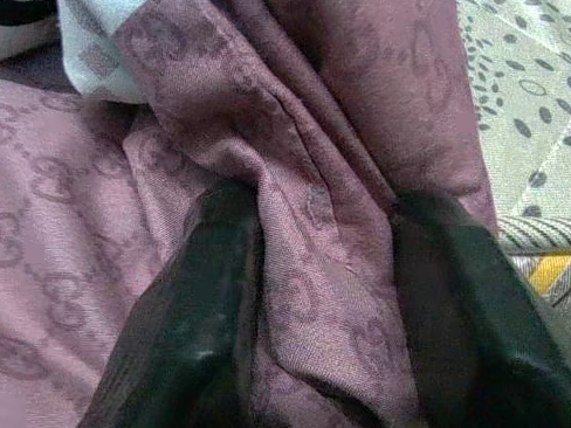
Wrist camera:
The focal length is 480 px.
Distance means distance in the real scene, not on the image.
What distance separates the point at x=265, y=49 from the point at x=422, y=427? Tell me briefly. 70mm
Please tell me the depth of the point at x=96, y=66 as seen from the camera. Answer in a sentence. That's 82mm.
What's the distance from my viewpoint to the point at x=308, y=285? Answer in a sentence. Its depth is about 83mm.
